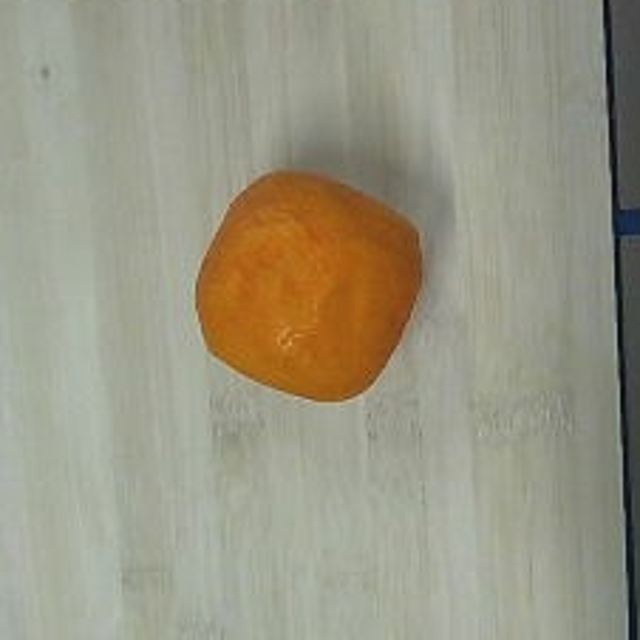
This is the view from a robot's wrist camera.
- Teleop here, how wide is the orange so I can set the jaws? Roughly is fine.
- 3 inches
